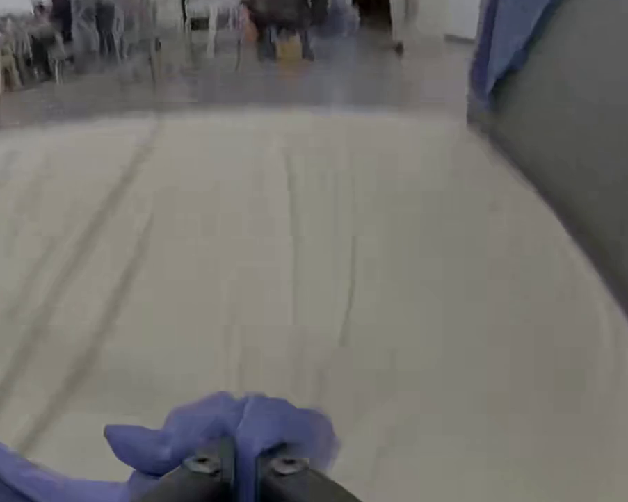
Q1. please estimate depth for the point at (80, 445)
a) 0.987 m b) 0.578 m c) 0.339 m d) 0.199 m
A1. c

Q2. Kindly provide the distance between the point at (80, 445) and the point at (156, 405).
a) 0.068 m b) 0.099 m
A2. b

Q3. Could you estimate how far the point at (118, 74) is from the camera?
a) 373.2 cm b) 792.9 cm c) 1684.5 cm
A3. a

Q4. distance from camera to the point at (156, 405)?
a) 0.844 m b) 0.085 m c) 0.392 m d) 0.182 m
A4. c

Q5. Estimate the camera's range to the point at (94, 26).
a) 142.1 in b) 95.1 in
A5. a

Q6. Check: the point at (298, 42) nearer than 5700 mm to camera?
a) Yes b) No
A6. a

